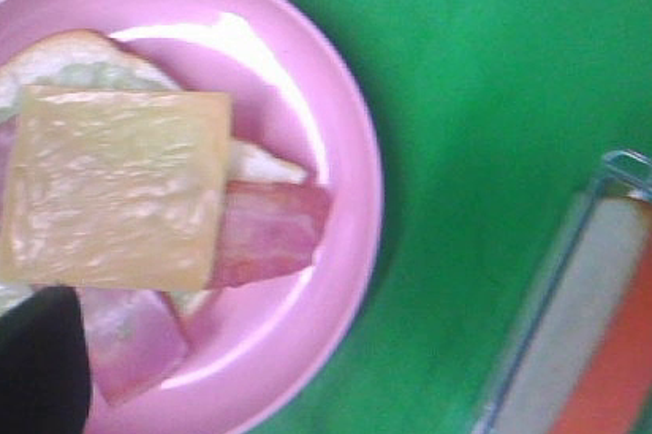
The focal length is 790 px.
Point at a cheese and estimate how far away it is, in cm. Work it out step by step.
Pixel: (116, 182)
Edge pixels: (7, 182), (222, 193)
Span in the image = sqrt((222 - 7)^2 + (193 - 182)^2) = 215 px
True span: about 8.6 cm
Distance = focal length * true span / span in the image = 790 * 8.6 / 215 = 31.6 cm
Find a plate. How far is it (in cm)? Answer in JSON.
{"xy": [225, 34], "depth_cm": 35.6}
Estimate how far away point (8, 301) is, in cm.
32.4
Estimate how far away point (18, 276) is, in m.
0.321
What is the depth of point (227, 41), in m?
0.357
